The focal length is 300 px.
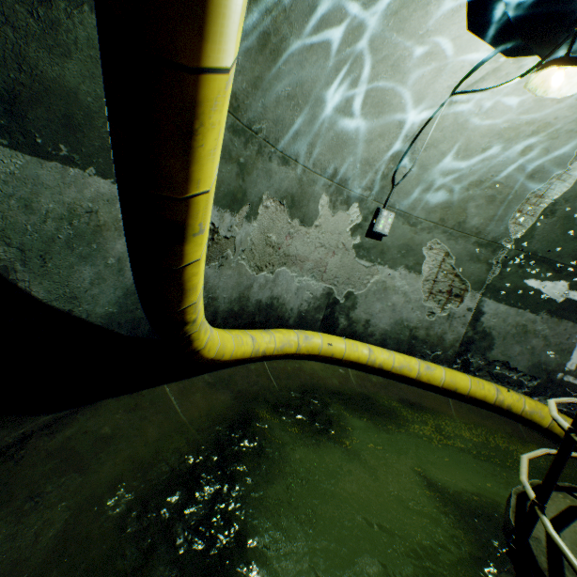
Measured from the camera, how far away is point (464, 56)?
129 inches

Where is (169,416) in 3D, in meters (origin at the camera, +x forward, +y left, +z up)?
(2.94, 1.15, -1.24)

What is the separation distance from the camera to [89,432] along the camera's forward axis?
7.67 feet

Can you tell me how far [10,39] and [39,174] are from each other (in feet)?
2.00

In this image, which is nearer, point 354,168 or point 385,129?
point 385,129

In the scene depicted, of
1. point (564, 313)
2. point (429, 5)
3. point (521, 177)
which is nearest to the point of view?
point (429, 5)

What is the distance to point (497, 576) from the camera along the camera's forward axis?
228 centimetres

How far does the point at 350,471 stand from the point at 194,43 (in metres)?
3.83

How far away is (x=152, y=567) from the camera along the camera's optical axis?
72.3 inches

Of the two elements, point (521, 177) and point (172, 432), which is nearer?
point (172, 432)

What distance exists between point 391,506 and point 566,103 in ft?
16.5

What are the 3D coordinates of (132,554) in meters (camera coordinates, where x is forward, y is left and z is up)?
(1.86, 0.95, -1.63)

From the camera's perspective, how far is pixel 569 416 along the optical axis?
5.54m

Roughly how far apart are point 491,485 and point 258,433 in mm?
3155

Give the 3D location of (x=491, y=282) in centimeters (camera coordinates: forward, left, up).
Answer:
(540, -367, 11)

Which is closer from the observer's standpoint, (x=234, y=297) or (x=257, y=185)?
(x=257, y=185)

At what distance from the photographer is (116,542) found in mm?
1884

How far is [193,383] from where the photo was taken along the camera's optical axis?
11.3 ft

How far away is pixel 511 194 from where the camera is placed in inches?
187

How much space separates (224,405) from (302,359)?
69.9 inches

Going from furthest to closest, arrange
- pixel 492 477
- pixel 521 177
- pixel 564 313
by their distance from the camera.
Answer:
pixel 564 313, pixel 521 177, pixel 492 477

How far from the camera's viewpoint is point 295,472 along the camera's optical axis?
3.10 meters

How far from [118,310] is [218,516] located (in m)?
1.88
